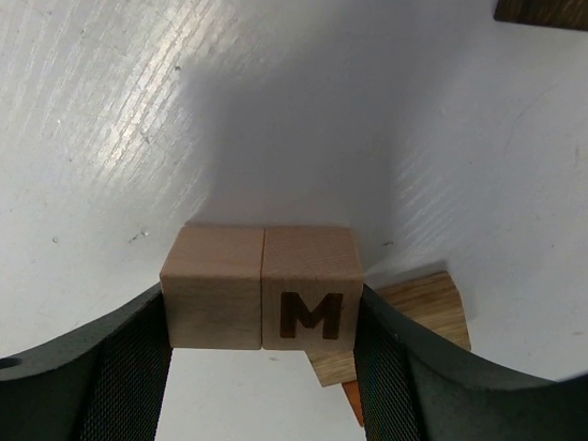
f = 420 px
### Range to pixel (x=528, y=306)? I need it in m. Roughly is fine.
0.17 metres.

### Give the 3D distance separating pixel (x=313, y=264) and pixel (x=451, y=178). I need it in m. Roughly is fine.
0.06 metres.

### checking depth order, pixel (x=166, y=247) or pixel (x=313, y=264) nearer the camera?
Pixel (x=313, y=264).

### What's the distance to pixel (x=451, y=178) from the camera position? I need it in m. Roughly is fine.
0.14 metres.

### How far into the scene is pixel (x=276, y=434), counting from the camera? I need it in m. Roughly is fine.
0.21 metres.

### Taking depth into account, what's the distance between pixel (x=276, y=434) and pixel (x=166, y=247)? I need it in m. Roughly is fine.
0.12 metres.

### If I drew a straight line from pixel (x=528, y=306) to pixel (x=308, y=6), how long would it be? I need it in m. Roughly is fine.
0.14 metres.

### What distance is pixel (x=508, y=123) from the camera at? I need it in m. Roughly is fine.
0.13 metres.

